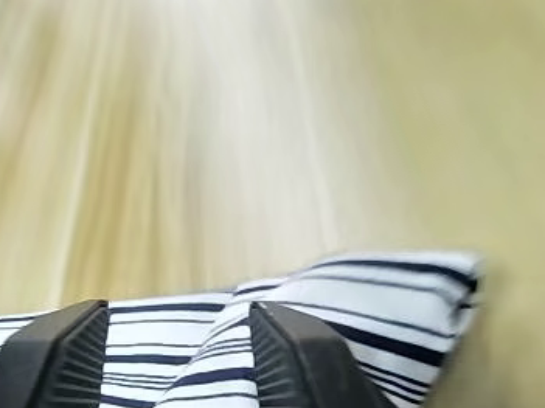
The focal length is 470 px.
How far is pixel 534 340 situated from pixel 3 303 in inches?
10.09

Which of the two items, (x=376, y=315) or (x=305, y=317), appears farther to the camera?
(x=376, y=315)

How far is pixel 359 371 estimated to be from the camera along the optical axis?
0.069 meters

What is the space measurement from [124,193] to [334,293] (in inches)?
6.43

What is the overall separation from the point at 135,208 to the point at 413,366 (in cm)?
16.7

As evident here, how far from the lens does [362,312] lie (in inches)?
5.00

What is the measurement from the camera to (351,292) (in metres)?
0.130

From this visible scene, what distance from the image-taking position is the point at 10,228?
0.986 feet

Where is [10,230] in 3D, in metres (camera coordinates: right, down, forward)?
(-0.178, 0.016, 0.299)

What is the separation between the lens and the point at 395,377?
122 mm

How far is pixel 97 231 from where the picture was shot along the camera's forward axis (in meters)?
0.249

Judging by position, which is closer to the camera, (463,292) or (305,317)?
(305,317)

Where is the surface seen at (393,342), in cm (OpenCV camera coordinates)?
(3.1, 3.6, 12.5)

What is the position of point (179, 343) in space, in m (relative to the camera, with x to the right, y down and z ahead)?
(-0.034, 0.052, 0.167)

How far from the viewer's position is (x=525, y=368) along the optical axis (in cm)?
12.1

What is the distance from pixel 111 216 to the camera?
0.820 ft

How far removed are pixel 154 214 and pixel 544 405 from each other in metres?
0.175

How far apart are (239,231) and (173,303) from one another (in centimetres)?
4.1

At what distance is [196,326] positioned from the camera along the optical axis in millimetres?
169
